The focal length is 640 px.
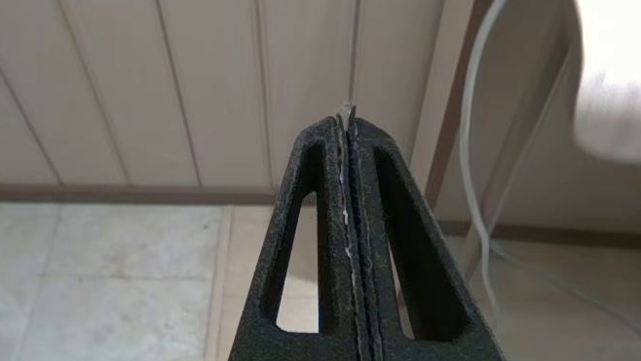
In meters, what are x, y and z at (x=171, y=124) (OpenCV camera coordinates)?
(-0.213, -0.080, 0.891)

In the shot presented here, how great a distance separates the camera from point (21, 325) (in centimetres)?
91.3

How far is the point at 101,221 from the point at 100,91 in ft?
0.87

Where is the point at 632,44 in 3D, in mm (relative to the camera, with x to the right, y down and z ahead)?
(155, -68, 320)

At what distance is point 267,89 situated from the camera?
836mm

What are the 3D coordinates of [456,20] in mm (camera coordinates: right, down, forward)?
(138, -163, 647)

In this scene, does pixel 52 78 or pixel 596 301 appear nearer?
pixel 52 78

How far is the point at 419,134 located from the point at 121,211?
0.50 metres

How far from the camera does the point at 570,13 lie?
1.111 ft

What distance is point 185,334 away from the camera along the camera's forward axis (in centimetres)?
91.5

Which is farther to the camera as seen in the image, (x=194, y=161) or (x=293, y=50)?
(x=194, y=161)

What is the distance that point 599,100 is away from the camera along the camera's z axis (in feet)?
1.06

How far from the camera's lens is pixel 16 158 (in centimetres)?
94.3

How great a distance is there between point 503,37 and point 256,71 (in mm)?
311

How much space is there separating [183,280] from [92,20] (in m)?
0.42

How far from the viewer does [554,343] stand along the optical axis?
930 millimetres

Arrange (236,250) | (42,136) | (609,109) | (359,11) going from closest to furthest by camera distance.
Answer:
(609,109)
(359,11)
(42,136)
(236,250)

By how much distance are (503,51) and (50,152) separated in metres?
0.67

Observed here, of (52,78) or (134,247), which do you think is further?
(134,247)

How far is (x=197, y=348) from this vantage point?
903mm

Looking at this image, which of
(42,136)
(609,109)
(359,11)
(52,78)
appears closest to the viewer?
(609,109)

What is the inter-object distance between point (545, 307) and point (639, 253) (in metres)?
0.19

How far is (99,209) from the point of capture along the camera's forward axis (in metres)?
1.02
